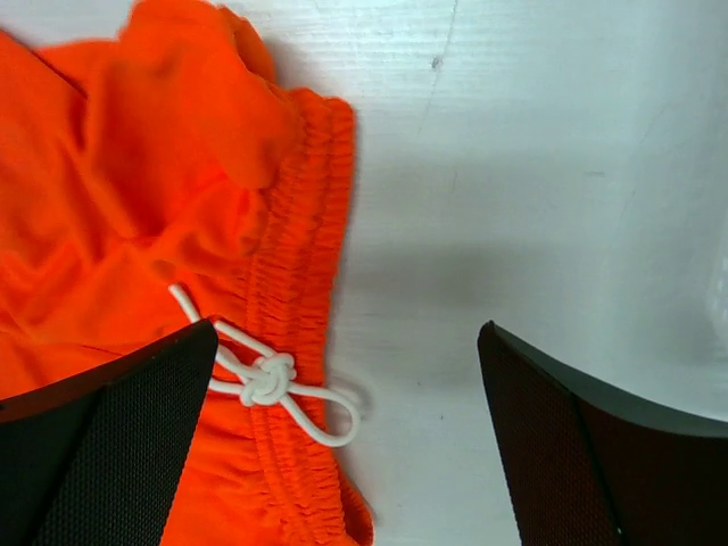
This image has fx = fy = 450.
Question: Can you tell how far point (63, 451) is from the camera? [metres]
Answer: Seen from the camera, point (63, 451) lies at a depth of 0.075 m.

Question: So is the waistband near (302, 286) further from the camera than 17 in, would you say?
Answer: No.

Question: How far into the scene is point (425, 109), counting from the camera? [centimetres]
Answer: Point (425, 109) lies at roughly 21.9 cm from the camera.

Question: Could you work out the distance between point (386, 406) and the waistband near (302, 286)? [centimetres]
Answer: The straight-line distance between point (386, 406) and the waistband near (302, 286) is 9.9 cm.

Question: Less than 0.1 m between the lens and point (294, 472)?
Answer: No.

